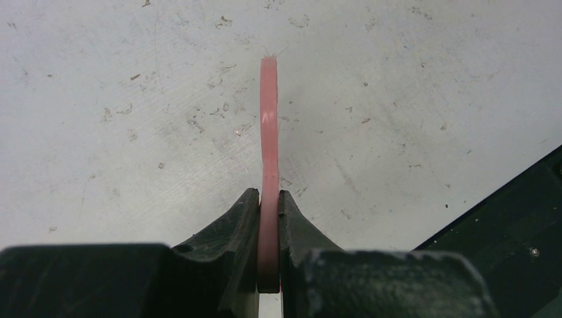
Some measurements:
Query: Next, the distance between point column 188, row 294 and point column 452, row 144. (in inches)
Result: Approx. 15.0 in.
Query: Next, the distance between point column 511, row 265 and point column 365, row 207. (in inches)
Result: Approx. 7.3 in.
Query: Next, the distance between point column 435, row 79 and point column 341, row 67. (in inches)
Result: Approx. 4.7 in.
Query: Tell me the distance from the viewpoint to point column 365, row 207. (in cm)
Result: Approx. 33.5 cm.
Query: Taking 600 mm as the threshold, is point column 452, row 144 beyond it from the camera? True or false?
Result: False.
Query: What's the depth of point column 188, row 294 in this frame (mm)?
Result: Approx. 42 mm.
